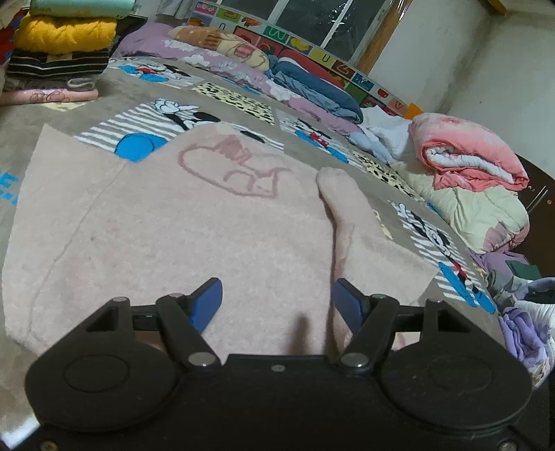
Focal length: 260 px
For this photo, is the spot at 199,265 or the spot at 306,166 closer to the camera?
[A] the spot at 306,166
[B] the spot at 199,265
B
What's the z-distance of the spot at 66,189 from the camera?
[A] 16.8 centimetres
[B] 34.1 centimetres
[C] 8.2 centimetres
A
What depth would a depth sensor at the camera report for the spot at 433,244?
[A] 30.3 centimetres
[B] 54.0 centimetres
B
